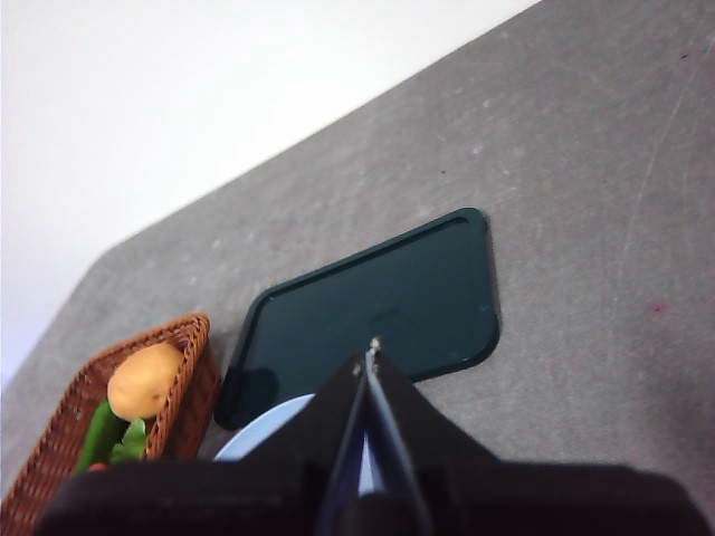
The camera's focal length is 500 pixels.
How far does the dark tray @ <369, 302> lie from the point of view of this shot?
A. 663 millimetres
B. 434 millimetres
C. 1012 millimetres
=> B. 434 millimetres
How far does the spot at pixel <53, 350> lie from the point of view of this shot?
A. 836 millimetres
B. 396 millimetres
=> A. 836 millimetres
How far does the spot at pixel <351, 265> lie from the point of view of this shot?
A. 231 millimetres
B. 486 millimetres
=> B. 486 millimetres
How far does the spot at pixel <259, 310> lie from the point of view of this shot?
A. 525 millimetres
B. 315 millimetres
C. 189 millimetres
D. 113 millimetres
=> A. 525 millimetres
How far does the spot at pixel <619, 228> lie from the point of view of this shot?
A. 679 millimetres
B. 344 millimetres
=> B. 344 millimetres
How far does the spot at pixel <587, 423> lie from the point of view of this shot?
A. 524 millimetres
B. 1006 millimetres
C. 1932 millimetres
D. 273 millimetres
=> D. 273 millimetres
